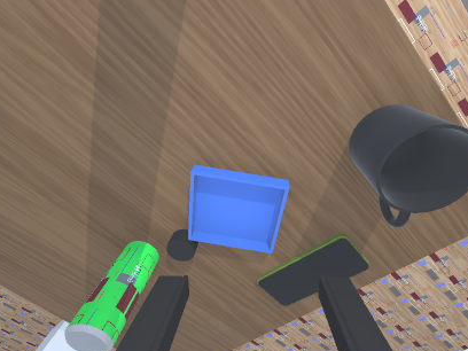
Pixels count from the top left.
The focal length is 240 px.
Based on this photo, what's the distance between the phone at pixel (x=308, y=269) and the tray at pixel (x=235, y=208)? Roughly is fine.
The real-world distance between the phone at pixel (x=308, y=269) and the tray at pixel (x=235, y=208) is approximately 15cm.
The can at pixel (x=112, y=300) is how far from the camera? Roughly is fine.
Seen from the camera, the can at pixel (x=112, y=300) lies at a depth of 29cm.
Camera distance of the phone at pixel (x=308, y=269)? Roughly is fine.
In camera coordinates, the phone at pixel (x=308, y=269) has a depth of 35cm.
Could you estimate how far the tray at pixel (x=235, y=208) is from the camera? Roughly is fine.
The tray at pixel (x=235, y=208) lies at roughly 32cm from the camera.
Please tell me the depth of pixel (x=204, y=190) as seen from the camera. Roughly is fine.
The distance between the camera and pixel (x=204, y=190) comes out to 32cm.
In this picture, how far from the camera is the mug at pixel (x=417, y=162)? Roughly is fine.
From where the picture was taken, the mug at pixel (x=417, y=162) is about 26cm away.
